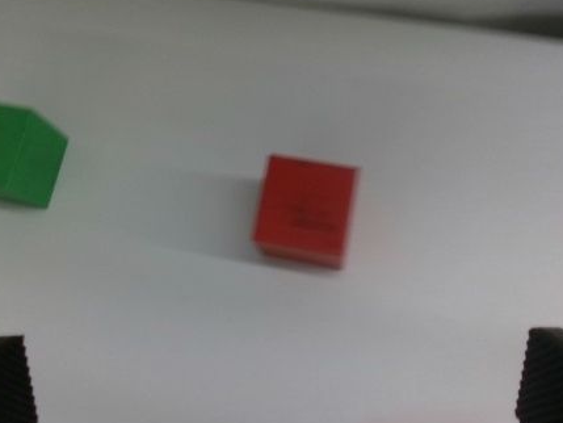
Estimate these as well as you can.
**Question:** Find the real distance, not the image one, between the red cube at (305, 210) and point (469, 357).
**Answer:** 12.7 cm

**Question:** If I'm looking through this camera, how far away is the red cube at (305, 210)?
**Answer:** 31.7 cm

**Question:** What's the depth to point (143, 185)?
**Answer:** 38.4 cm

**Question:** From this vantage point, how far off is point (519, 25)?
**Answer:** 40.0 cm

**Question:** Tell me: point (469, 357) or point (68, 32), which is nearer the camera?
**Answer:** point (469, 357)

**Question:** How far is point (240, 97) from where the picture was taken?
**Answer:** 39.4 cm

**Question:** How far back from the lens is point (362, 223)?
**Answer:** 36.5 cm

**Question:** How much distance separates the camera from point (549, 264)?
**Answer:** 34.8 cm

